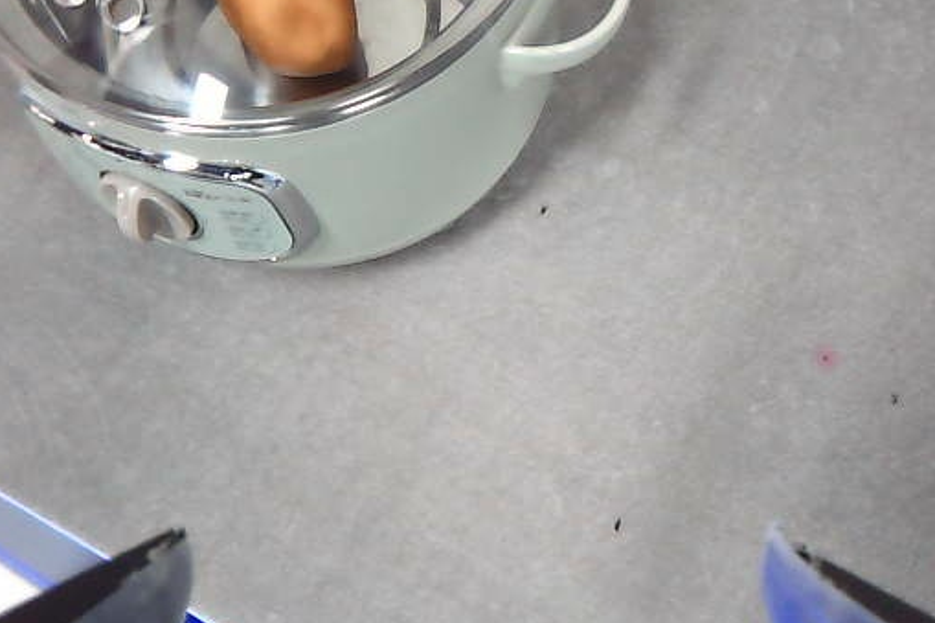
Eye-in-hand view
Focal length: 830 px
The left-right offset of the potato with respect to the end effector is 8.5 cm left.
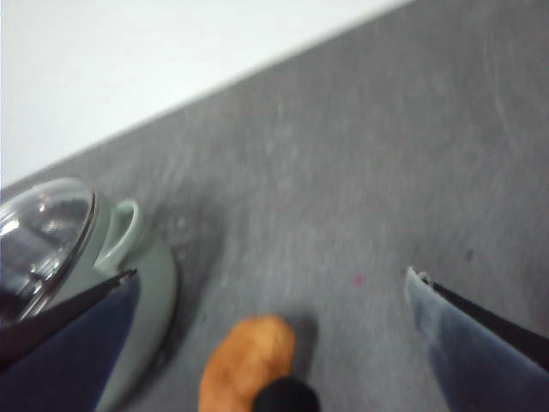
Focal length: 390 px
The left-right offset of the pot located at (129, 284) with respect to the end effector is 4.4 cm left.
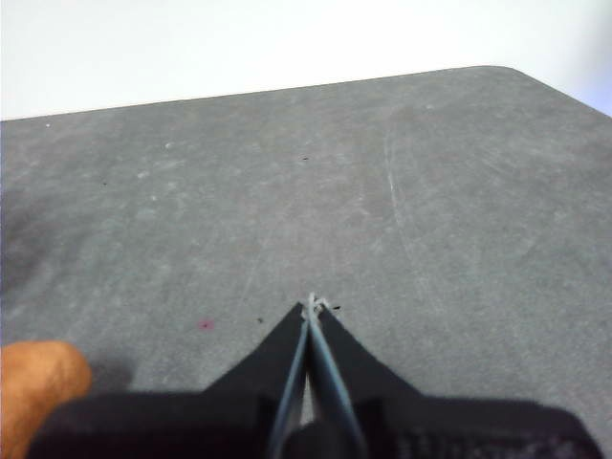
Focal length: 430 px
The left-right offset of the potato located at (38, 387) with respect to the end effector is 13.1 cm left.
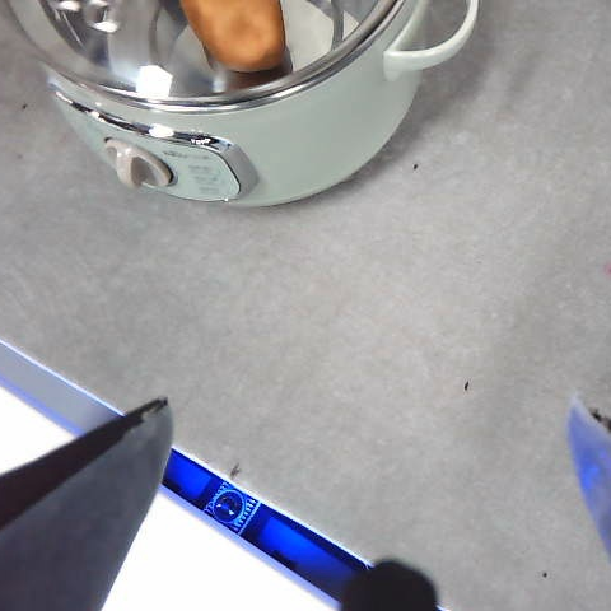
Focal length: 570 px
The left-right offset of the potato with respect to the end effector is 8.4 cm left.
